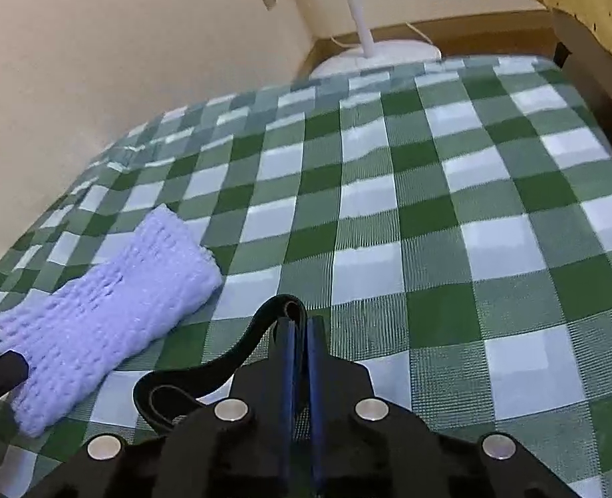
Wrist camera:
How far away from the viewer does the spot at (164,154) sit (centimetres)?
35.0 centimeters
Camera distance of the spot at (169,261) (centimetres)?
21.4 centimeters
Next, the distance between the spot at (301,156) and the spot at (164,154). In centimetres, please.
14.9 centimeters
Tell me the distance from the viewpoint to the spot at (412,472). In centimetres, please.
6.0 centimeters
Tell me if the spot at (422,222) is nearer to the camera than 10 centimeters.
No
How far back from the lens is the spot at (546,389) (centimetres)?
11.5 centimeters
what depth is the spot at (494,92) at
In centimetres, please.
24.2 centimeters
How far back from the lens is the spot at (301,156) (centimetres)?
27.3 centimeters
